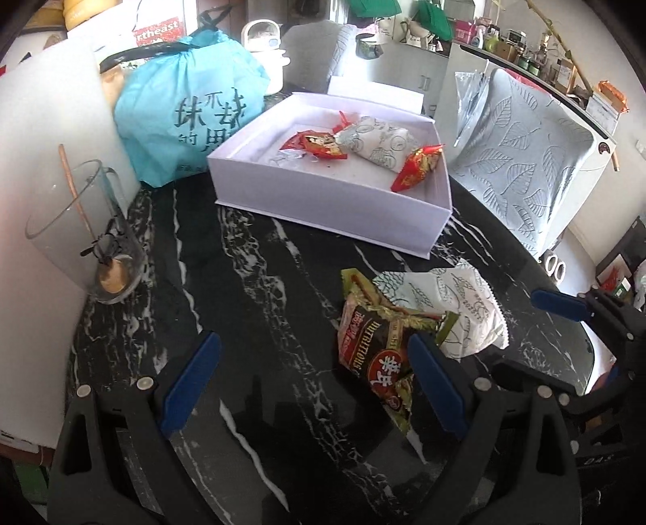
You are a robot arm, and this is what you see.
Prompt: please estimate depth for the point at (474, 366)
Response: Estimated at 6.2 inches.

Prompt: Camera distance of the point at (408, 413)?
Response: The point at (408, 413) sits about 4.4 inches away.

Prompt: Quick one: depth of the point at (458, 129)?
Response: Maybe 50.0 inches.

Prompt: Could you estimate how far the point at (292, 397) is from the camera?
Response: Somewhere near 5.8 inches.

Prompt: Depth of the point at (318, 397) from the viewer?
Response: Close to 5.8 inches.

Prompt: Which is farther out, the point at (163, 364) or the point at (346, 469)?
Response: the point at (163, 364)

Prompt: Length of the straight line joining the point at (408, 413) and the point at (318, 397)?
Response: approx 2.5 inches

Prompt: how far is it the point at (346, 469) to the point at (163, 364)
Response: It's about 6.0 inches.

